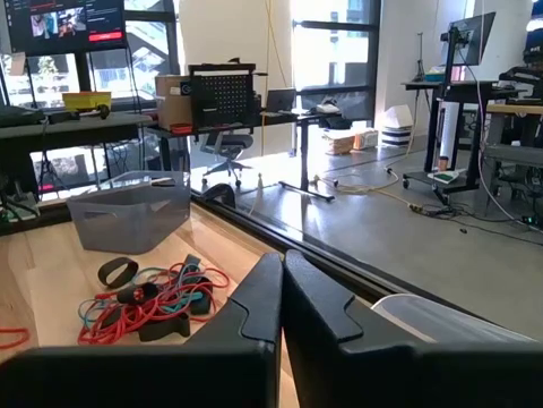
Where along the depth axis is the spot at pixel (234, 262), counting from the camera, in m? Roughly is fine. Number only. 0.5
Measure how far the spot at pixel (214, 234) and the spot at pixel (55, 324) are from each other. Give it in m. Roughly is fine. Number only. 0.3
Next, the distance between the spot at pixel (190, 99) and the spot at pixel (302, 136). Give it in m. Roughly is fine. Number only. 1.3
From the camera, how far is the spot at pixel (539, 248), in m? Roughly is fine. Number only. 2.4
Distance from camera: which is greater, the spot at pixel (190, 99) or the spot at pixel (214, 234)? spot at pixel (190, 99)
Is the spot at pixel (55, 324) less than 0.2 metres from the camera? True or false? False.
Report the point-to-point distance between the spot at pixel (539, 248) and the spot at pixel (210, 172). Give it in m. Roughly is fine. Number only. 2.6
